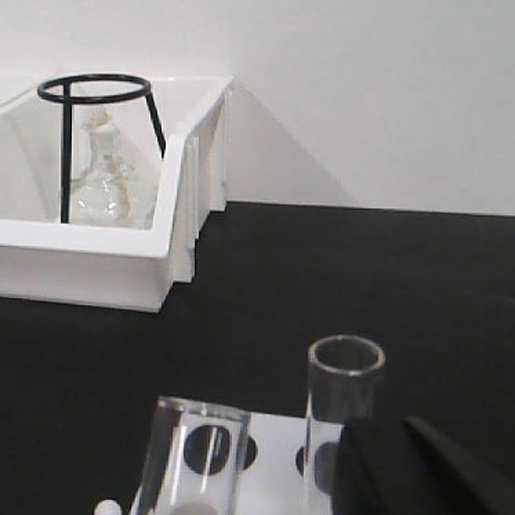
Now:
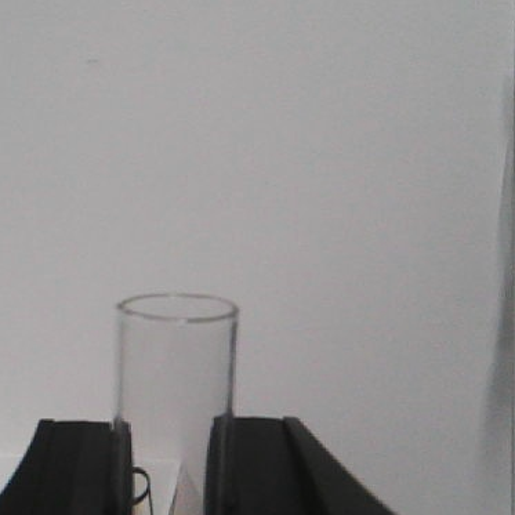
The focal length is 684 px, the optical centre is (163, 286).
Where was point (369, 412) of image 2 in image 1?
[477, 0]
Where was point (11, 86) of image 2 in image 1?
out of view
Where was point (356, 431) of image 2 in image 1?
[456, 28]
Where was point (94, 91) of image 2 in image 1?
out of view
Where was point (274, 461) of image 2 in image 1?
on the gripper
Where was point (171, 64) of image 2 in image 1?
out of view
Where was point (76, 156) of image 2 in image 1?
out of view
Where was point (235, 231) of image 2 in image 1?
out of view
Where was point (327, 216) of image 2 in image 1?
out of view
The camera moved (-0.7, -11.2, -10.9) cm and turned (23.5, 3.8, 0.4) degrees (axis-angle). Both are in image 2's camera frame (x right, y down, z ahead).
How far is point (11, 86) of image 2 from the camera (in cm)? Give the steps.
Same point in image 1: out of view, so can't triangulate
Estimated depth ≈ 70.5 cm
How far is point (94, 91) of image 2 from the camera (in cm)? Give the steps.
Same point in image 1: out of view, so can't triangulate
Estimated depth ≈ 69.2 cm
